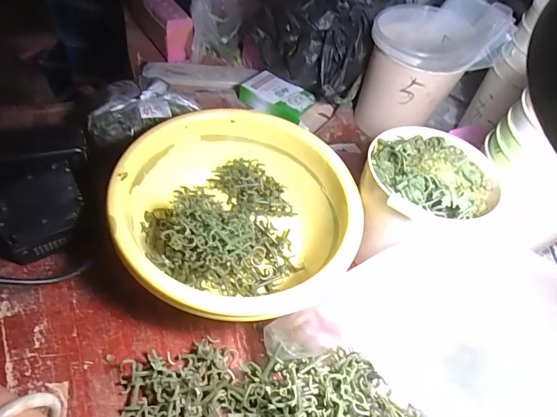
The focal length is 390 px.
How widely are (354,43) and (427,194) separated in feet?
0.880

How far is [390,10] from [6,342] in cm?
56.2

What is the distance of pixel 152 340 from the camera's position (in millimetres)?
341

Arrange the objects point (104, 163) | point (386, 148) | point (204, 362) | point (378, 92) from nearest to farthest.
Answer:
point (204, 362) < point (386, 148) < point (104, 163) < point (378, 92)

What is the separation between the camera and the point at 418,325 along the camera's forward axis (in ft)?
1.152

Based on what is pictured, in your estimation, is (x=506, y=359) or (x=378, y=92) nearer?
(x=506, y=359)

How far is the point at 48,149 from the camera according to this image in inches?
15.37

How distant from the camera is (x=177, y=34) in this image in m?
0.613

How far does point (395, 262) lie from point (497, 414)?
0.452ft

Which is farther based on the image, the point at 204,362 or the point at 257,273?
the point at 257,273

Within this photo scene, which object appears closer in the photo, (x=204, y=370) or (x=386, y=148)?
(x=204, y=370)

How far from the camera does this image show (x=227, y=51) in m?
0.634

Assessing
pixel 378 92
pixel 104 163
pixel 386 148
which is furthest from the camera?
pixel 378 92

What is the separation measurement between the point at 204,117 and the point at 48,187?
0.575 feet

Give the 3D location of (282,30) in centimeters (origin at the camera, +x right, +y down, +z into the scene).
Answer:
(0.4, -24.0, 52.7)

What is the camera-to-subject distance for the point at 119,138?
0.416 metres

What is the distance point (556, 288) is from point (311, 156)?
0.230 metres

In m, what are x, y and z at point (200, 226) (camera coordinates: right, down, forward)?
(-0.071, 0.016, 0.341)

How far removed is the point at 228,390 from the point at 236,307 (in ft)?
0.247

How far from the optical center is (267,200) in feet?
1.428

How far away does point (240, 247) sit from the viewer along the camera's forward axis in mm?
343

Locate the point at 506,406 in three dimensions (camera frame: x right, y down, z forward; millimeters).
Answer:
(176, 155, 323)

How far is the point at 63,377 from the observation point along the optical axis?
307 millimetres
